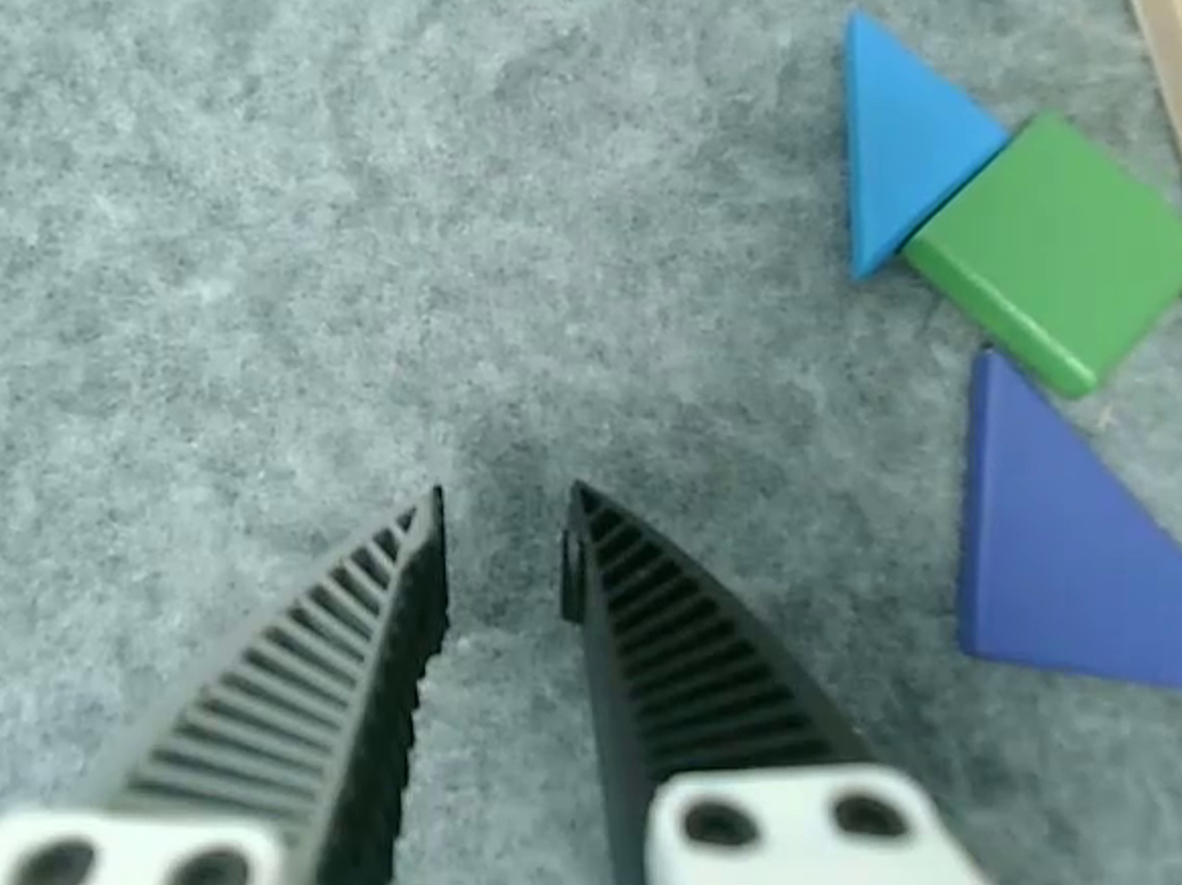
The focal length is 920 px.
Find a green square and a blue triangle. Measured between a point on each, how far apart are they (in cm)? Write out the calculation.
Green square: at (1060, 253), depth: about 14.4 cm
Blue triangle: at (920, 137), depth: about 15.2 cm
Gap across the image: about 2.8 cm
Depth gap = 15.2 - 14.4 = 0.8 cm
Distance = sqrt(gap across the image^2 + depth gap^2) = sqrt(2.8^2 + 0.8^2) = 2.9 cm
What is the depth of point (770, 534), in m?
0.148
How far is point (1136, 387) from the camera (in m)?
0.150
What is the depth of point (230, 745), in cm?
8.7
